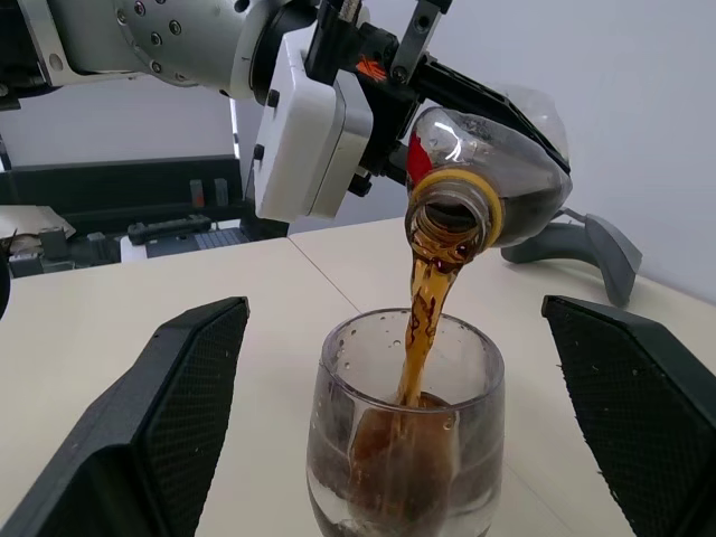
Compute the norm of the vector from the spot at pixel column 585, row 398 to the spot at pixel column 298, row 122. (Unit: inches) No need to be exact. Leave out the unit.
4
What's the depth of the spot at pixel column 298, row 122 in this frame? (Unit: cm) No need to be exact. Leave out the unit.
12
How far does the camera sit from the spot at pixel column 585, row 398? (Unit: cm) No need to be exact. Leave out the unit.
9
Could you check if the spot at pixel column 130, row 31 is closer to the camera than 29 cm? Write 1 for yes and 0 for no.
1
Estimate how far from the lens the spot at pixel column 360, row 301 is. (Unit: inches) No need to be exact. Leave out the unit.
21
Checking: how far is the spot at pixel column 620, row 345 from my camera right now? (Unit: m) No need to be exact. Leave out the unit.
0.07
